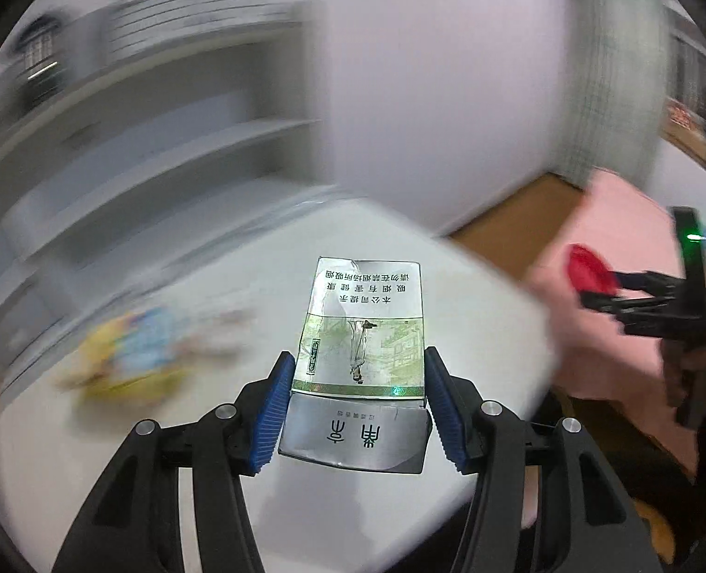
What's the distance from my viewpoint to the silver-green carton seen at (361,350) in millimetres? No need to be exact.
Around 120 millimetres
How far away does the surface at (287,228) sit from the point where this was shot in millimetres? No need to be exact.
Around 390 millimetres
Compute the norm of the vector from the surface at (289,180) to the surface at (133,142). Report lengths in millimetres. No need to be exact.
Around 309 millimetres
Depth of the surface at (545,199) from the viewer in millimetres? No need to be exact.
Around 1939 millimetres
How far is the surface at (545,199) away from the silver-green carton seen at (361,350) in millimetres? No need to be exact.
Around 2559 millimetres
